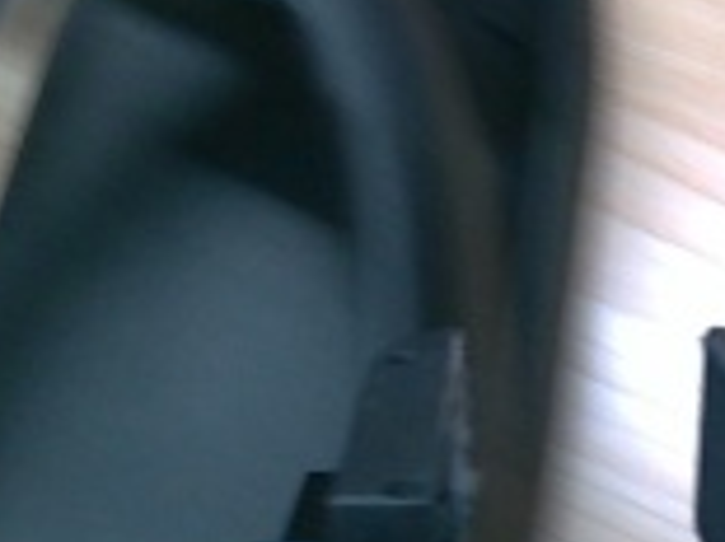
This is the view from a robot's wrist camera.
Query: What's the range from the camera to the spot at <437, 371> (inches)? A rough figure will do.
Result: About 4 in
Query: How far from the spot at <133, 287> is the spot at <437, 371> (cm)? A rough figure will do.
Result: About 12 cm
